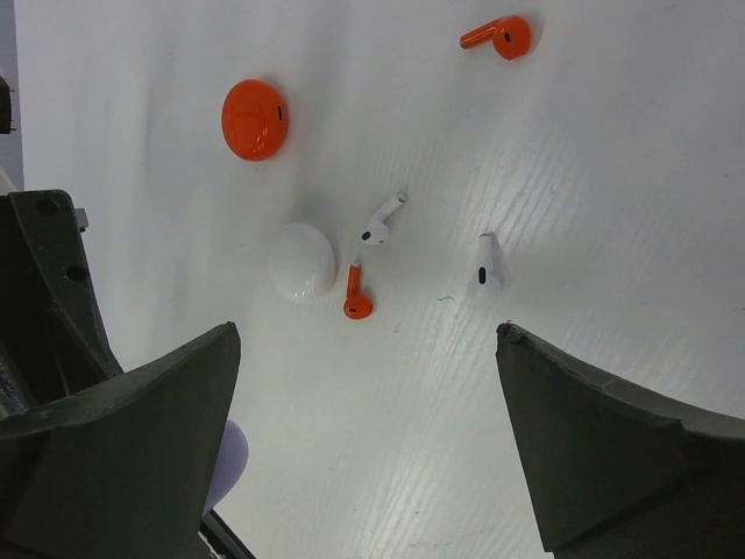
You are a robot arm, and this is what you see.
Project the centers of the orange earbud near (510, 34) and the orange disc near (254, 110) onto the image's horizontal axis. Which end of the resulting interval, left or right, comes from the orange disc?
left
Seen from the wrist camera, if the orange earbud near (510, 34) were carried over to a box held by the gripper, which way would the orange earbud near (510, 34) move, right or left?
left
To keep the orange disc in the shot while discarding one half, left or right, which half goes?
right
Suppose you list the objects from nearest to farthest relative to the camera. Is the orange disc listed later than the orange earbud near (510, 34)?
yes
